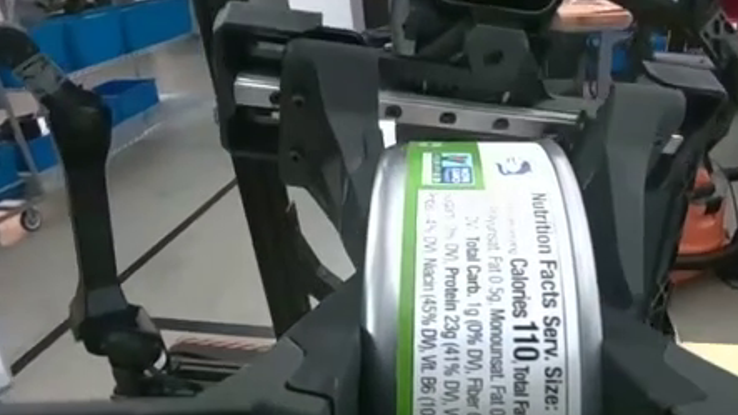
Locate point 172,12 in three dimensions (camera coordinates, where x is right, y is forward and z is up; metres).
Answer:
(-1.436, 4.049, 1.435)

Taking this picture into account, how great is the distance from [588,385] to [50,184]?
12.525 ft

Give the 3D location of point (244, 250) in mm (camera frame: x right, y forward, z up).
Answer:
(-624, 2785, -218)

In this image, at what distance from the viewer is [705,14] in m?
0.392

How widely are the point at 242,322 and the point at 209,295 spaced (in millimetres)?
299

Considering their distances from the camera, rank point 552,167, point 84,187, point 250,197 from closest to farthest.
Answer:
point 552,167, point 250,197, point 84,187

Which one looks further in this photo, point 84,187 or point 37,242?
point 37,242

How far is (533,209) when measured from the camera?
87 mm

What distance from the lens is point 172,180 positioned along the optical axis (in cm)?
378.0

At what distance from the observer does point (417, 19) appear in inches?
7.62

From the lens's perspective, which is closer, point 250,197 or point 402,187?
point 402,187

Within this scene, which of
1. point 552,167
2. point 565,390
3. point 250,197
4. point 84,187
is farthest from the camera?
point 84,187

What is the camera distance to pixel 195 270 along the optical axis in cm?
268.4

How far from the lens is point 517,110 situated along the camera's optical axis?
0.200 m

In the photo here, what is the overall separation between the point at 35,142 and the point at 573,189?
3.731m

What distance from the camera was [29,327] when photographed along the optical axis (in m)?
2.375

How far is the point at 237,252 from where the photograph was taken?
9.114 feet

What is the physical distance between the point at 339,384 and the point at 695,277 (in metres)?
2.306

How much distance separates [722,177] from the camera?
6.274 feet

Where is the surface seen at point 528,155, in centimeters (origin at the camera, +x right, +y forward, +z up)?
(3.0, 9.7, 1.0)

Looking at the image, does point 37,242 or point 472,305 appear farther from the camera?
point 37,242

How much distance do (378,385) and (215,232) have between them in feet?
10.053

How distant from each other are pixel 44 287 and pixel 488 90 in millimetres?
2970
